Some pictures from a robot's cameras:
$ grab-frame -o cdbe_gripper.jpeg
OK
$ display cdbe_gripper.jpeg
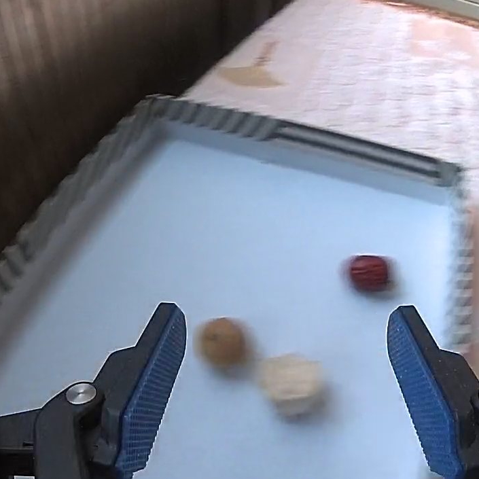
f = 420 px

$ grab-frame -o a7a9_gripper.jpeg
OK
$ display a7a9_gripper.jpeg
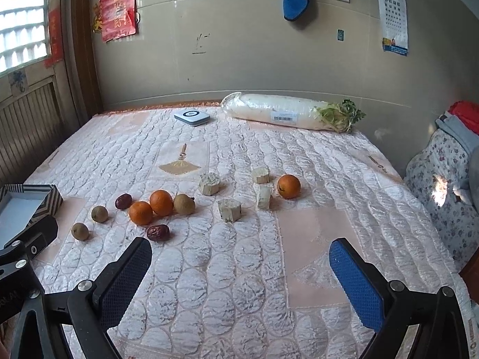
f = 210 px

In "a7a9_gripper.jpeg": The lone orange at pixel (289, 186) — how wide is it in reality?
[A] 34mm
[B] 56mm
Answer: A
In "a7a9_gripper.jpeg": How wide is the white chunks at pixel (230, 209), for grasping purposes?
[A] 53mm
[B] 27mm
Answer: B
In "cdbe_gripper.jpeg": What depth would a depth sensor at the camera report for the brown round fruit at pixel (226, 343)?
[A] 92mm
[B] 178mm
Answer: B
